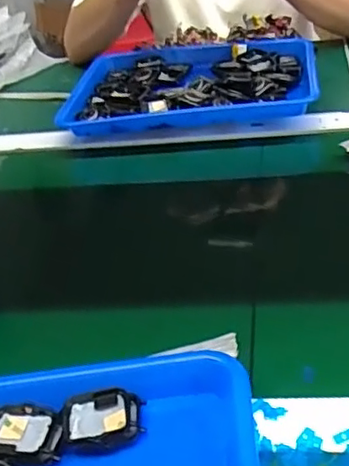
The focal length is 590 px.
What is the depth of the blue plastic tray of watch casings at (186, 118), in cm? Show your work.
Opposite edges: (60, 106), (319, 83)
Physical span ≈ 36.0 cm
Apparent span = √((319 - 60)² + (106 - 83)²) = 260 px
Depth = focal length × physical span / apparent span = 590 × 36.0 / 260 = 81.7 cm
